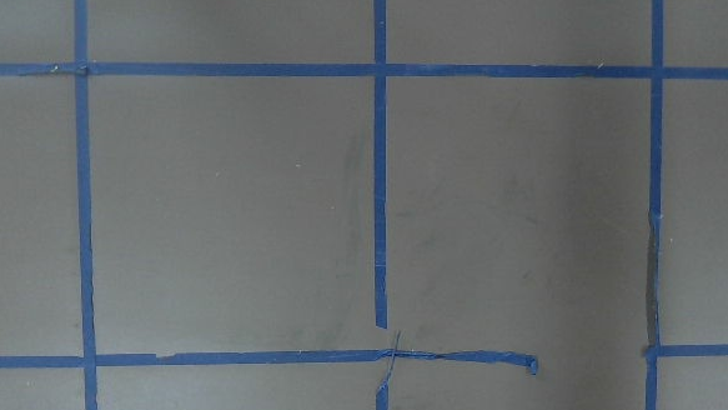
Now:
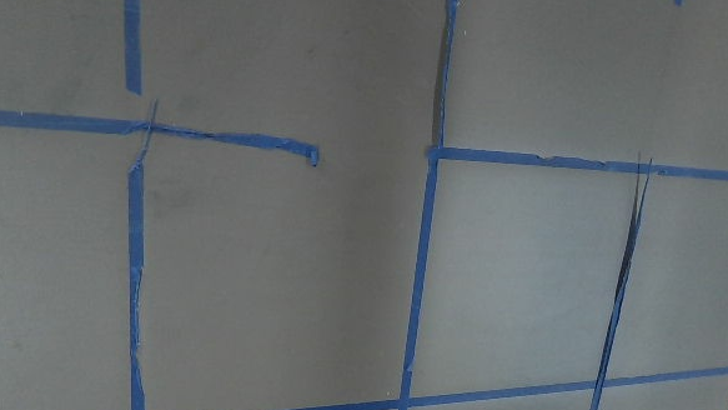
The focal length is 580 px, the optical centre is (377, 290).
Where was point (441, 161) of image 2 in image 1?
[660, 359]
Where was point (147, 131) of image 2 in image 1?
[392, 357]
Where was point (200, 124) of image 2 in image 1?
[433, 347]
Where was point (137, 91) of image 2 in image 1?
[384, 326]
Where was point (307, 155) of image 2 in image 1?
[527, 365]
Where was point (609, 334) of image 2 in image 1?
out of view
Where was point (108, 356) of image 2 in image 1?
out of view
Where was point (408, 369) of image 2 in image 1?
out of view
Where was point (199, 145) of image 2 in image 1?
[432, 365]
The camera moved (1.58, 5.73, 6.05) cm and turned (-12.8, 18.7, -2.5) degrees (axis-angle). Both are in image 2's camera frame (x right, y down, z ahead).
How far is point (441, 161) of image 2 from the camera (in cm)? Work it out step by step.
Match in image 1: (660, 359)
Lens distortion: small
With the camera's turn undone = (660, 359) rotated by (12.8, -18.7, 2.5) degrees = (450, 235)
Disparity in y = 235 - 161 = 74 px
Pixels from centre = 235 - 290 = -55 px
Depth = (focal length · move down - pixels from centre · move ahead) / disparity = (580 · 5.73 - (-55) · 6.05) / 74 = (3323.4 - (-332.75)) / 74 = 3656.15 / 74 = 49.4 cm
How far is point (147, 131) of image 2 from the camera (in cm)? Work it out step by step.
Match in image 1: (392, 357)
Lens distortion: small
With the camera's turn undone = (392, 357) rotated by (12.8, -18.7, 2.5) degrees = (196, 222)
Disparity in y = 222 - 131 = 91 px
Pixels from centre = 222 - 290 = -68 px
Depth = (focal length · move down - pixels from centre · move ahead) / disparity = (580 · 5.73 - (-68) · 6.05) / 91 = (3323.4 - (-411.4)) / 91 = 3734.8 / 91 = 41.0 cm
